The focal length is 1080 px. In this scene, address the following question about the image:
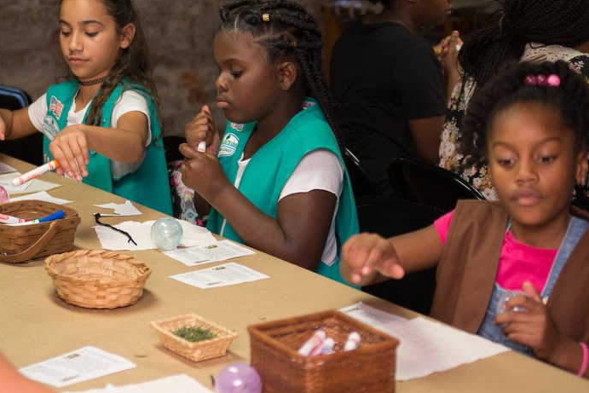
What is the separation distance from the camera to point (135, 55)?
327 centimetres

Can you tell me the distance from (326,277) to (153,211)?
0.62 meters

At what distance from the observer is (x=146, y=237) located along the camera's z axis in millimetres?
2560

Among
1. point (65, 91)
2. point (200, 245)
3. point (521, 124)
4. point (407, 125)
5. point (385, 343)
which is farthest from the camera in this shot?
point (407, 125)

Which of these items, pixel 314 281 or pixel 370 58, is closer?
pixel 314 281

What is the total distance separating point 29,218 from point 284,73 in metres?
0.73

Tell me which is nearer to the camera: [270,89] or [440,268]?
[440,268]

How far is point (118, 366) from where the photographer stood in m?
1.82

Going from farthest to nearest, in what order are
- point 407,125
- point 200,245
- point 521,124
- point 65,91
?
1. point 407,125
2. point 65,91
3. point 200,245
4. point 521,124

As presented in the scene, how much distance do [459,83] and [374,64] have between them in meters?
0.66

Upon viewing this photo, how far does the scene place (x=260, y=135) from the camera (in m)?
2.78

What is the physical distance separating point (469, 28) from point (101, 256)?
4364 mm

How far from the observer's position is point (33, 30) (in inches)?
219

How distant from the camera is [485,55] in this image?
3199mm

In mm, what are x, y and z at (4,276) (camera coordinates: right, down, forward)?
(-622, 172, 2297)

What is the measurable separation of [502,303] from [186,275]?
0.66 metres

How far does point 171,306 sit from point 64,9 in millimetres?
1428

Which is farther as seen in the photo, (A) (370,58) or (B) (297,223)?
(A) (370,58)

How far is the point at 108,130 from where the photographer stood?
2.94 m

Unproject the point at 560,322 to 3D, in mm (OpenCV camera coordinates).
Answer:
(496, 235, 2044)

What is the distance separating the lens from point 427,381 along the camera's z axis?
179 centimetres

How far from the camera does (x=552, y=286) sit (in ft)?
6.78

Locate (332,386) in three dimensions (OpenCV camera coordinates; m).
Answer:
(0.06, 0.29, 1.64)
